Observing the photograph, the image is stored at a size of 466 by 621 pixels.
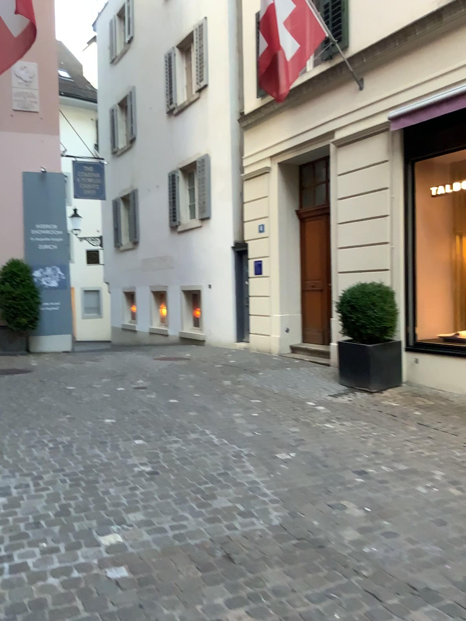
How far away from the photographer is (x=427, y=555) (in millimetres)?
2629

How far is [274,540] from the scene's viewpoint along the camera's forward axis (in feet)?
8.87

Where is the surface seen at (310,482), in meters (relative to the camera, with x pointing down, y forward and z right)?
(1.23, 3.55, 0.54)

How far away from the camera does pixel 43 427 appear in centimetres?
461

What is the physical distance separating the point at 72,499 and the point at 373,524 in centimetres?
176

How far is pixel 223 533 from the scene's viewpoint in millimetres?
2760

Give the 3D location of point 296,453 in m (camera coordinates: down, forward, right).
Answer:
(1.20, 4.16, 0.51)

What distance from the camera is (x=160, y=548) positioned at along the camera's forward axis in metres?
2.58

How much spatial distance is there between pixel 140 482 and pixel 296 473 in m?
1.11

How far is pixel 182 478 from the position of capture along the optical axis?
3.52m

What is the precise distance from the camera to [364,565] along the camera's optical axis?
2.50 meters

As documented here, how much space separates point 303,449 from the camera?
429 cm

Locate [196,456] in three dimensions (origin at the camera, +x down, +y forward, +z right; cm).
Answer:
(117, 398, -27)

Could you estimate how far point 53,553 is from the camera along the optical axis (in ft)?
8.11
